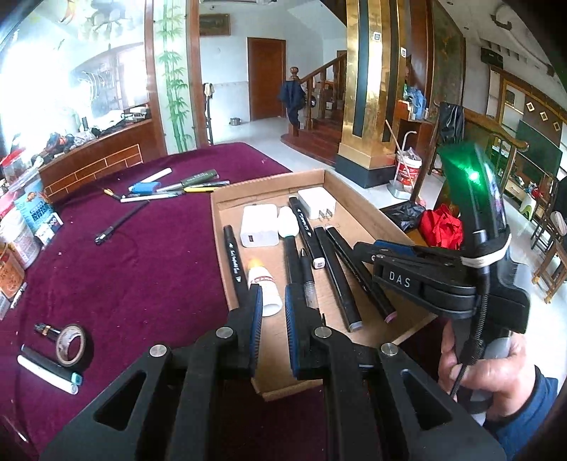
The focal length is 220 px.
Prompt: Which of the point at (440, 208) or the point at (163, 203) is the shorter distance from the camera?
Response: The point at (163, 203).

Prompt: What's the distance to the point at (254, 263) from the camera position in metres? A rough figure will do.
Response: About 0.23 metres.

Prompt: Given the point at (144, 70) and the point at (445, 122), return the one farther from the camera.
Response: The point at (144, 70).

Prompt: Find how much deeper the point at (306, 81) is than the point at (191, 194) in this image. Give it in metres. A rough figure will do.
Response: About 2.14 metres.

